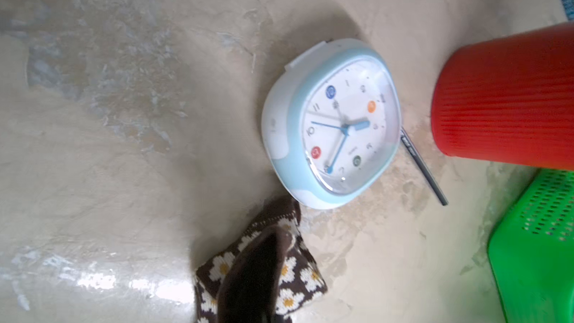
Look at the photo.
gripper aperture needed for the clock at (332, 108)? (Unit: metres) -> 0.092 m
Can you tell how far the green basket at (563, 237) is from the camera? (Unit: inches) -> 11.1 in
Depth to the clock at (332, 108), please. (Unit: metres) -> 0.145 m
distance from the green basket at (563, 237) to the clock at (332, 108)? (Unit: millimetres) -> 344 mm
